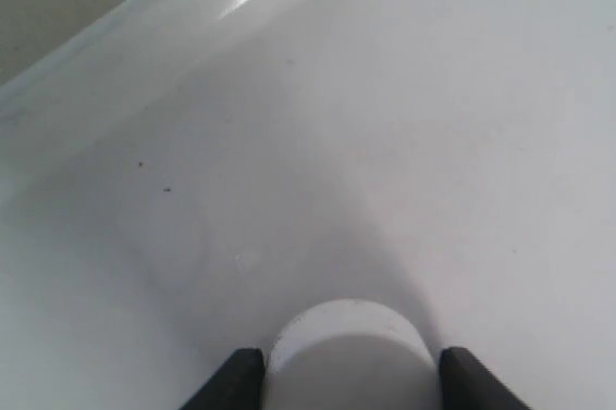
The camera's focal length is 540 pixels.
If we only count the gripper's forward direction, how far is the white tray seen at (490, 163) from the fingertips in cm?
3.1
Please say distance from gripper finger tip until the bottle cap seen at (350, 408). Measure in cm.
0.7
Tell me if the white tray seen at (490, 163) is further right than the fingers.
yes
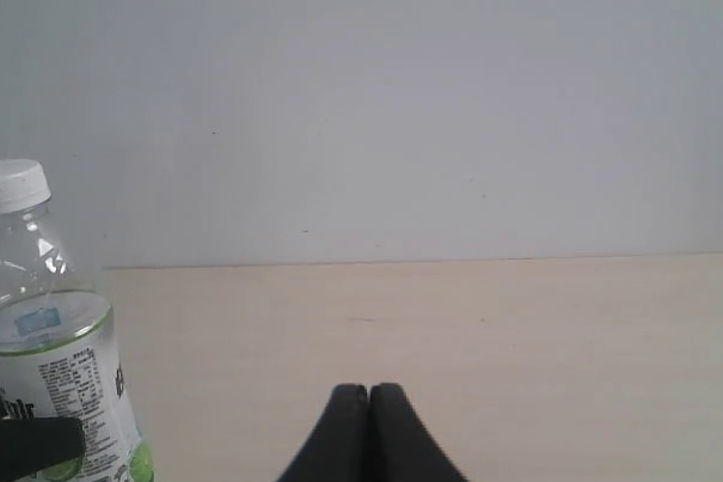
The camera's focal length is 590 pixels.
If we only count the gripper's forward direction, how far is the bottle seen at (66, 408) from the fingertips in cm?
18.0
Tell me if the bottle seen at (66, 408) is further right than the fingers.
no
